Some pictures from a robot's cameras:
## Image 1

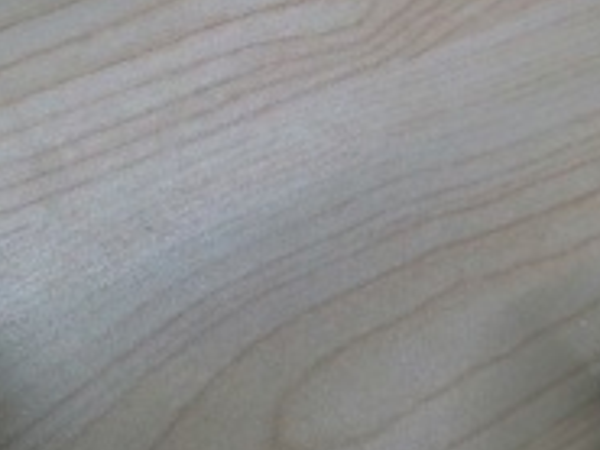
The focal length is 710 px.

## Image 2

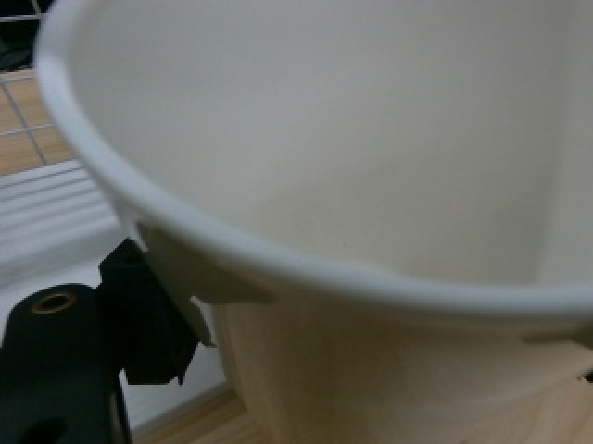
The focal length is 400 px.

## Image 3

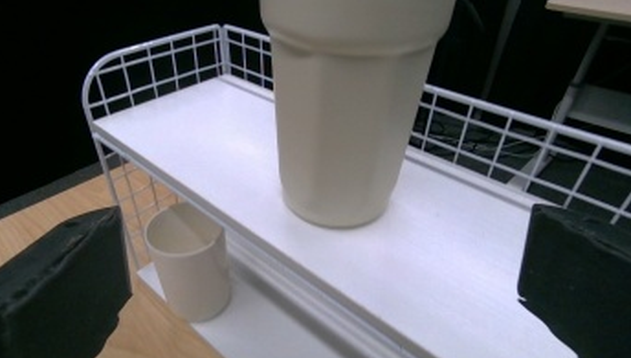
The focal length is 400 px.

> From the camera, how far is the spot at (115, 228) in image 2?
Approximately 0.203m.
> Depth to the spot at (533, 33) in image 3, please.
It's 1.914m away.
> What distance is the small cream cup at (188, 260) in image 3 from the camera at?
Depth: 0.327m.
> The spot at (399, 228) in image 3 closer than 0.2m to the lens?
no
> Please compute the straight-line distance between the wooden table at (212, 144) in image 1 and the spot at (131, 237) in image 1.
Approximately 0.021m.
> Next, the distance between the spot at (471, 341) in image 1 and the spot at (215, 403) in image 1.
Straight line: 0.038m.
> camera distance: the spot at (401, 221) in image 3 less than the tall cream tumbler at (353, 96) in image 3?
no
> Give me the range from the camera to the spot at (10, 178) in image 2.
Close to 0.233m.
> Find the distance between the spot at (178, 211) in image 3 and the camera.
Looks like 0.377m.
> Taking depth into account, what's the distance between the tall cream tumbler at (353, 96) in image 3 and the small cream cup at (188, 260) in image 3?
About 0.216m apart.
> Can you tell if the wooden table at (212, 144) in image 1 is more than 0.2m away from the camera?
no
